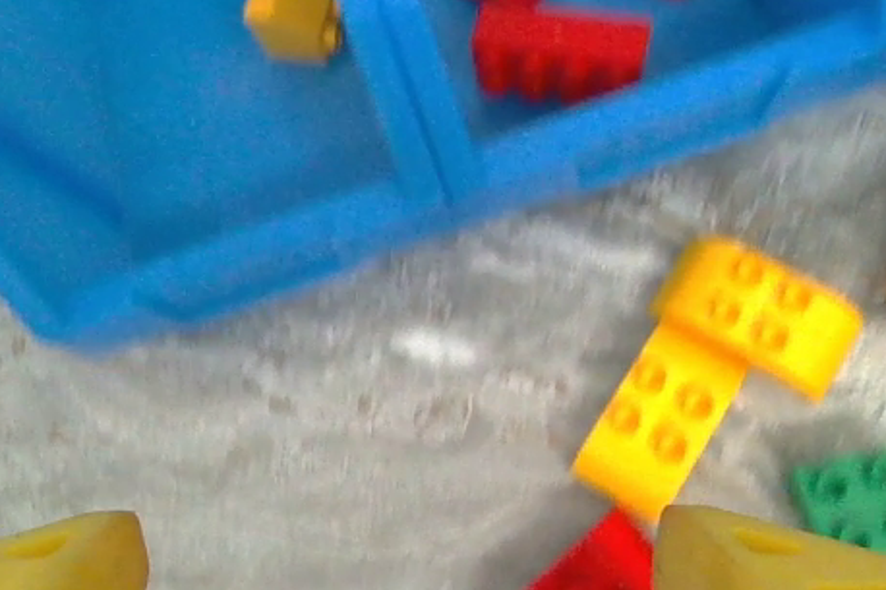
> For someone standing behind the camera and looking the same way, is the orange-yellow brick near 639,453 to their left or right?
right
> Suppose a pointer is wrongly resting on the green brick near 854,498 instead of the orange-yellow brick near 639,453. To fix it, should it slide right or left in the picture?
left
